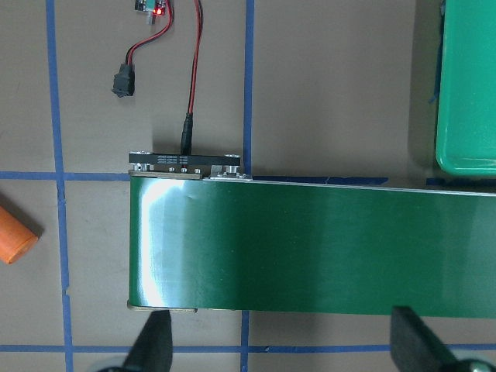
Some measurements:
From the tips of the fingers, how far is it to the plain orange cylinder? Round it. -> Approx. 41 cm
